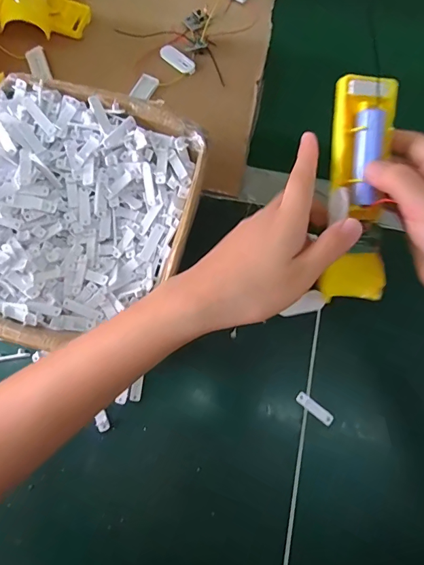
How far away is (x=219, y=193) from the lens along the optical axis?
0.42m

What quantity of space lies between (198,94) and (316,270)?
0.30 m

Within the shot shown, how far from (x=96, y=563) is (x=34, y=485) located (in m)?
0.09

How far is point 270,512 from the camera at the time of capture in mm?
347

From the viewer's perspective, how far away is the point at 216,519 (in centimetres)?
34.7

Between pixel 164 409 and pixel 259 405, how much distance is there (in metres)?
0.09

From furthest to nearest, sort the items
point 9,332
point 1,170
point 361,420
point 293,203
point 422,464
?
1. point 361,420
2. point 422,464
3. point 1,170
4. point 9,332
5. point 293,203

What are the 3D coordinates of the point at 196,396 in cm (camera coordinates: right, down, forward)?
(-1.5, 10.9, 38.2)

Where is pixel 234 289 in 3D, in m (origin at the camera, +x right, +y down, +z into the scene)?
(0.014, 0.004, 0.245)

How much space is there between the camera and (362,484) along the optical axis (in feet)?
1.49

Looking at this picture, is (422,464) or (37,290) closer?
(37,290)

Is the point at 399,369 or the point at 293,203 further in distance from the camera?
the point at 399,369

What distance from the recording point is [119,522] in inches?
13.73

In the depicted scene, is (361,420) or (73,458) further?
(361,420)

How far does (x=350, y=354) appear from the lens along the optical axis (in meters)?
0.48

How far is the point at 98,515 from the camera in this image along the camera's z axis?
35.0cm

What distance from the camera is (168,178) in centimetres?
36.7

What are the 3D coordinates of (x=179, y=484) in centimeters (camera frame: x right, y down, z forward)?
(-3.0, 18.2, 35.8)

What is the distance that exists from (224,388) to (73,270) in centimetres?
18.0

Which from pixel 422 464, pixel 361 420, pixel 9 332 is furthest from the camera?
pixel 361 420

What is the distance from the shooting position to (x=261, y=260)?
247 mm

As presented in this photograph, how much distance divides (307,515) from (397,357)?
0.697 feet

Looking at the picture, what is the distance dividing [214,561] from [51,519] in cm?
14.5
